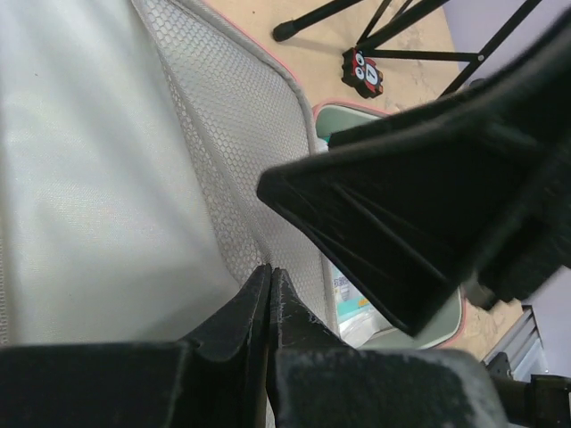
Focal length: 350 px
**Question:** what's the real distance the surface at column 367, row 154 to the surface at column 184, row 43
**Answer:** around 0.13m

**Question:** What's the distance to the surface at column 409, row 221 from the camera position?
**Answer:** around 0.11m

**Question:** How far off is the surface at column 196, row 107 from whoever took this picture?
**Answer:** around 0.18m

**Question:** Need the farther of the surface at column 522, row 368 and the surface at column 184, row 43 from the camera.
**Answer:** the surface at column 522, row 368

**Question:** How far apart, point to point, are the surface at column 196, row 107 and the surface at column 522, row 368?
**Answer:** around 0.78m

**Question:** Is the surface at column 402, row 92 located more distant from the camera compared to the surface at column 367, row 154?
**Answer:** yes

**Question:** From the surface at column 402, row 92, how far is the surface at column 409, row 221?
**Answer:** around 0.54m

